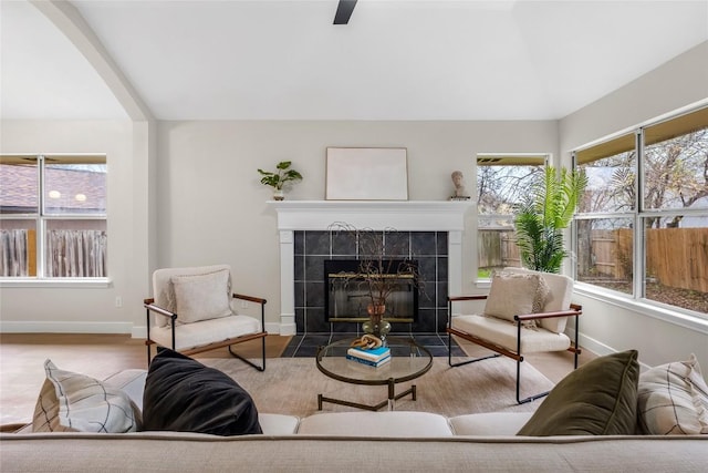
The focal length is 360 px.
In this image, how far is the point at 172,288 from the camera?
3066 mm

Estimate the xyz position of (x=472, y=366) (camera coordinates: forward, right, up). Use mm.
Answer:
(3217, 1073, -1167)

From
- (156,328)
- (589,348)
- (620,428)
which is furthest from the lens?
(589,348)

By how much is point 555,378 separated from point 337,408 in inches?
74.1

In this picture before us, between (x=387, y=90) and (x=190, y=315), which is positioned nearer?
(x=190, y=315)

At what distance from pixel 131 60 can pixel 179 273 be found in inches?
85.9

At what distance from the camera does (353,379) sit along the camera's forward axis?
2.06 metres

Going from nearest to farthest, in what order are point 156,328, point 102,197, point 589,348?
point 156,328
point 589,348
point 102,197

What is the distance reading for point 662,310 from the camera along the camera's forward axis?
2787 mm

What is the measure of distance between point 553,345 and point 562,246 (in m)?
1.68

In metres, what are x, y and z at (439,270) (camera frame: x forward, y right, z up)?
(4.18, 1.00, -0.40)

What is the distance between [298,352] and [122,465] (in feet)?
9.96

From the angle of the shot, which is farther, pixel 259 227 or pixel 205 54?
pixel 259 227

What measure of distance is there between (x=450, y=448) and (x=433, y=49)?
3.62 m

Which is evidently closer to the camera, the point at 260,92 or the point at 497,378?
the point at 497,378

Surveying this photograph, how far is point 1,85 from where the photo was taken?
3.78m

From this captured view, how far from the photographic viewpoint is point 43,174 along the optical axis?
4.30m

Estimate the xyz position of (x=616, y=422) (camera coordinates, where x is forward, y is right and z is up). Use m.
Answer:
(0.90, 0.66, -0.47)

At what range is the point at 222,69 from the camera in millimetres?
3619

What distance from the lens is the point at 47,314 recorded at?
13.9 feet

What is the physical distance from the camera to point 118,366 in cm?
329

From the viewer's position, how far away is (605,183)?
3.54 meters

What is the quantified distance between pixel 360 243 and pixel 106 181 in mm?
3087
